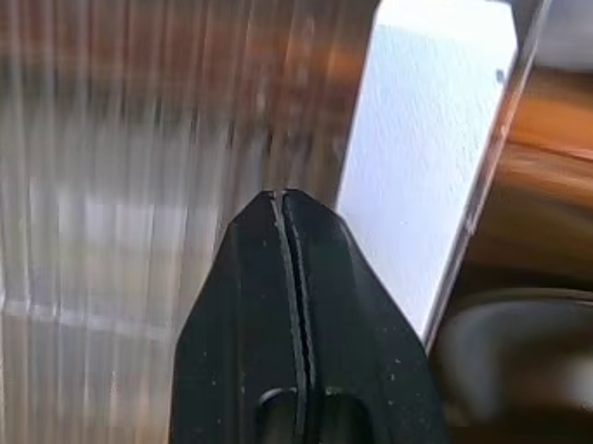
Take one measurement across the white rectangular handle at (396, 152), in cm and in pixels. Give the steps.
True span ≈ 2.0 cm
Edge pixels: (348, 139), (477, 175)
Span in pixels = √((477 − 348)² + (175 − 139)²) = 134 px
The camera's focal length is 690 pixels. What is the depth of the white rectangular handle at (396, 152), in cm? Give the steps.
Distance = focal length × true span ÷ span in pixels = 690 × 2.0 ÷ 134 = 10.3 cm
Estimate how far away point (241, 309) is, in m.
0.078
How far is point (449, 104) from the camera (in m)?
0.097
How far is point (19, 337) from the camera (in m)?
0.270
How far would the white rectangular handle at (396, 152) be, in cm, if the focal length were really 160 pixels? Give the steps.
Distance = focal length × true span ÷ span in pixels = 160 × 2.0 ÷ 134 = 2.4 cm
